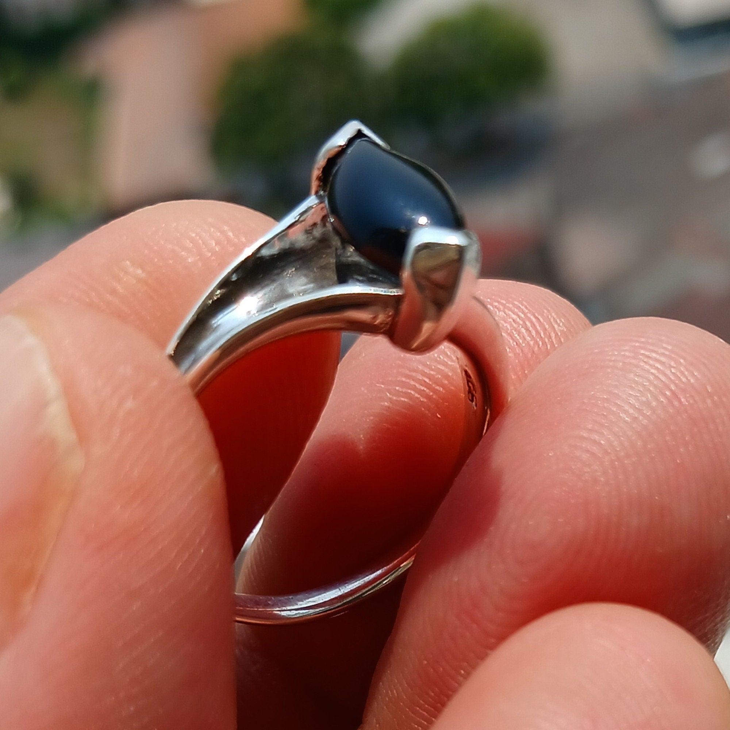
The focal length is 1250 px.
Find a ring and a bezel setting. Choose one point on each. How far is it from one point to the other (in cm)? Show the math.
Ring: at (349, 285), depth ≈ 6.0 cm
Bezel setting: at (421, 260), depth ≈ 5.7 cm
Offset across the image ≈ 0.3 cm
Depth offset = 6.0 - 5.7 = 0.3 cm
Total distance = √(offset across the image² + depth offset²) = √(0.3² + 0.3²) = 0.4 cm
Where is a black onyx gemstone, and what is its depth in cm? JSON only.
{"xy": [385, 201], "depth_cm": 6.0}
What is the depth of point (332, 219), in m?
0.063
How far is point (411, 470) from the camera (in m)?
0.077
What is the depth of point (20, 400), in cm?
5.7
